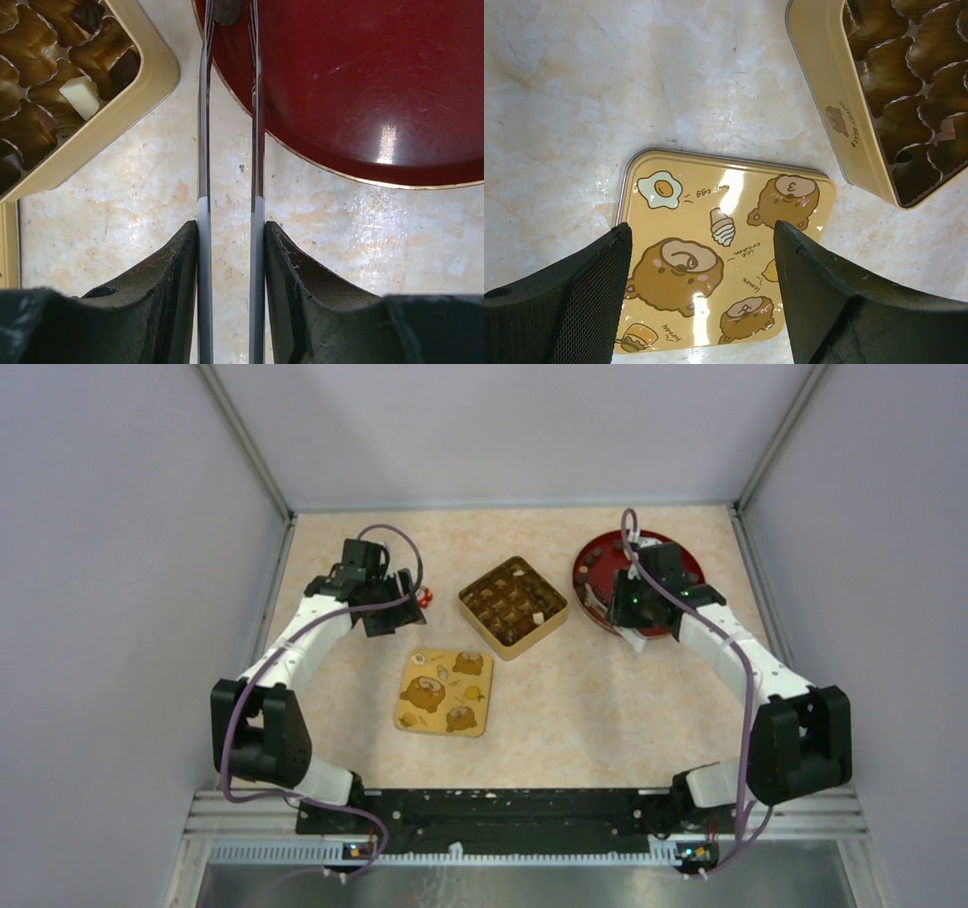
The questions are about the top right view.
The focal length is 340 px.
sideways alignment to the lid at <741, 206> ... right 3cm
depth to the lid at <741, 206> ... 27cm
